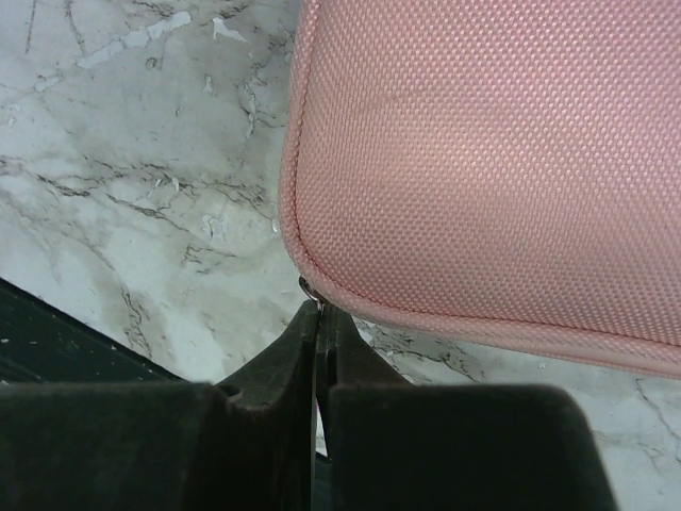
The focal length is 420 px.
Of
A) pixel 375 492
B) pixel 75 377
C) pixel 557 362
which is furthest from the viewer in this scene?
pixel 75 377

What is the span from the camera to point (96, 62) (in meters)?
0.203

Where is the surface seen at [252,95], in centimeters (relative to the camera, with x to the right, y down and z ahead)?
(-4.2, -7.6, 19.7)

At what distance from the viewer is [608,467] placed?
212 millimetres

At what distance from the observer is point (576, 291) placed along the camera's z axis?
12.0 centimetres

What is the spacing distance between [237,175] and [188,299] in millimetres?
72

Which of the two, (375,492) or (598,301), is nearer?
(375,492)

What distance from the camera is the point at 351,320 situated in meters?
0.120

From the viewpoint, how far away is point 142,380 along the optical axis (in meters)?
0.237

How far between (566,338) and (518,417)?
103mm

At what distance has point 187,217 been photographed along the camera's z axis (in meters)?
0.214

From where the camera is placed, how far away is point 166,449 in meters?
0.031

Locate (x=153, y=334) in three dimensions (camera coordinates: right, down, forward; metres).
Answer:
(-0.105, 0.043, 0.231)

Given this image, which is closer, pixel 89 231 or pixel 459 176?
pixel 459 176

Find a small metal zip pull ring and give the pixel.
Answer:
(308, 290)

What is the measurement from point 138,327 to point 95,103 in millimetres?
119

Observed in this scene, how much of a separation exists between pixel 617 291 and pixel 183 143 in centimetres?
19.2

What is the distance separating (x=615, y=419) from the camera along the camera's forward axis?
20.6 cm
